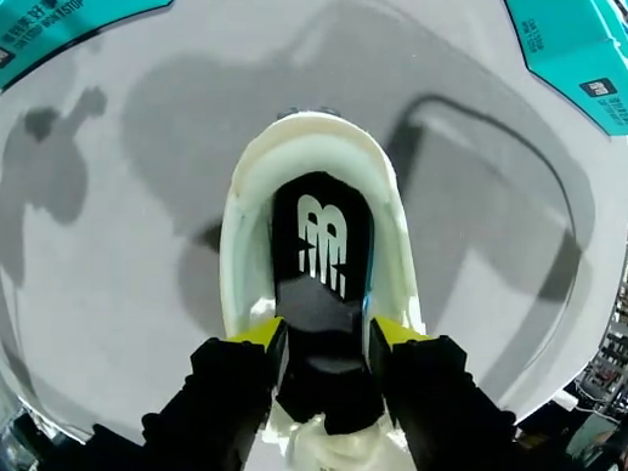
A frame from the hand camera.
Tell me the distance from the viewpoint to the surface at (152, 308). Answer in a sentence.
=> It's about 7.1 inches away.
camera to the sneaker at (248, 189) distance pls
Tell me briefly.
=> Depth: 3.9 inches.
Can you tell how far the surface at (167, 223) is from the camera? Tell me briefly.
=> 6.8 inches.
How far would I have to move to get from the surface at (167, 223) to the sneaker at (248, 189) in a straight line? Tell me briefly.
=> About 4.4 inches.
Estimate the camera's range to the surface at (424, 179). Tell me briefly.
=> Around 7.4 inches.
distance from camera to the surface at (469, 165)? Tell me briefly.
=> Approximately 7.6 inches.
